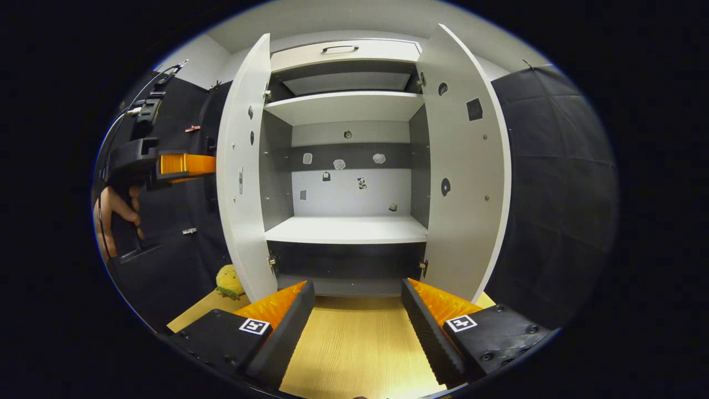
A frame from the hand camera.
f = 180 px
### What's the range from the camera to the white shoe cabinet at (346, 105) (inches)? A rough figure will do. Number only.
20

### The spot at (436, 143) — depth (inches)? A rough figure will do. Number only.
15

### the depth at the yellow plush toy at (229, 279) (inches)? A rough figure will do. Number only.
23

### Give me the range from the camera to the spot at (267, 204). Measure in inches. A rough figure will do. Number only.
20

